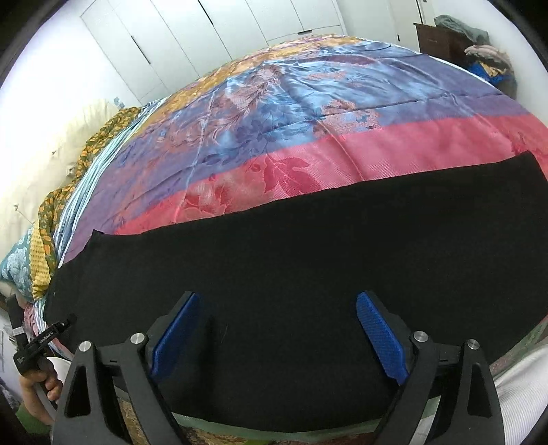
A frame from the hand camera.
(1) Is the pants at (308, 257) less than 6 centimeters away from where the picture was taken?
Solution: Nope.
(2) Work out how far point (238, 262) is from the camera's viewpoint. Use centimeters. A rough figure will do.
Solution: 15 centimeters or so.
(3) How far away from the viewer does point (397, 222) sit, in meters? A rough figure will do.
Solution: That's 0.12 meters.
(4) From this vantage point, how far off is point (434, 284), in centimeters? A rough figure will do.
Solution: Roughly 9 centimeters.
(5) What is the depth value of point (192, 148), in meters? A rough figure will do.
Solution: Point (192, 148) sits about 0.36 meters away.
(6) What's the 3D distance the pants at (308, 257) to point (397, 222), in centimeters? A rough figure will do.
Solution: The distance is about 7 centimeters.
